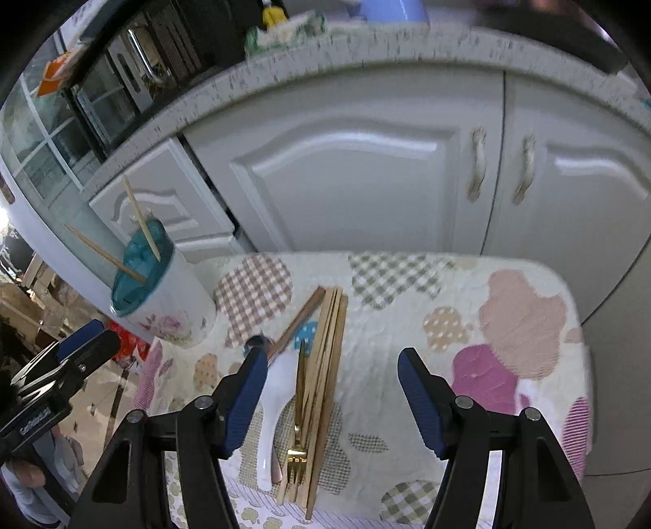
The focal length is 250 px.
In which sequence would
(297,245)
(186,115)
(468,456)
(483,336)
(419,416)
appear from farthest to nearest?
(297,245) → (186,115) → (483,336) → (419,416) → (468,456)

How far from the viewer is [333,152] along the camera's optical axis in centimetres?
29.4

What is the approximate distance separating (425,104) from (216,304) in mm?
378

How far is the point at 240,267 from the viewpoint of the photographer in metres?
0.362

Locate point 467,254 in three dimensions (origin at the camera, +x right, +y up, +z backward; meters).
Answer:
(0.246, 0.061, -0.392)

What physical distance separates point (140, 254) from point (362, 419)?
1.135 ft

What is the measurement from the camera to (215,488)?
0.041 m

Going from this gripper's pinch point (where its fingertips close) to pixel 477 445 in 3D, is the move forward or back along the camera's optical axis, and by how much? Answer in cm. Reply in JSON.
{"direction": "back", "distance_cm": 7.8}

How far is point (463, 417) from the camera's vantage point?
0.210 feet

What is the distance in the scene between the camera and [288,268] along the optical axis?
33.4 centimetres

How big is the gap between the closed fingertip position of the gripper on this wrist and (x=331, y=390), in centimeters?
11.7

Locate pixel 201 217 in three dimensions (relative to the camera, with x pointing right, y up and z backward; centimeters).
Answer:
(-23.9, 13.6, -41.6)

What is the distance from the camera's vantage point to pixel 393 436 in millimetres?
189

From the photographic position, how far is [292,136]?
0.930ft

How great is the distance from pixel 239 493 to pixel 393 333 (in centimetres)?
23.6

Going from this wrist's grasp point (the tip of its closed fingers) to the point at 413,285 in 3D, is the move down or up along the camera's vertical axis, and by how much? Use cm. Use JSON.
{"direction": "up", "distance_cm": 4.1}

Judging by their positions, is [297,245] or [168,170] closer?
[168,170]

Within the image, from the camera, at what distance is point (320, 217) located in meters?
0.399

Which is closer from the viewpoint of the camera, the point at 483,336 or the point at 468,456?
the point at 468,456

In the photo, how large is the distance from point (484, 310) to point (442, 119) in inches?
8.65

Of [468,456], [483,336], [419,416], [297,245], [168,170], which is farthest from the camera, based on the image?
[297,245]

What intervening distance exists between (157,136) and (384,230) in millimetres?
403

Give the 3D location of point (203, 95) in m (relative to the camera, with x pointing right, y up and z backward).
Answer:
(-0.156, 0.242, -0.214)

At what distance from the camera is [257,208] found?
41.1cm

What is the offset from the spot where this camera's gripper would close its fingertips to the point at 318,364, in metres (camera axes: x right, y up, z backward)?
(-0.011, -0.039, -0.114)

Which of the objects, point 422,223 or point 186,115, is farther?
point 422,223

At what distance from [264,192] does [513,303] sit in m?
0.384
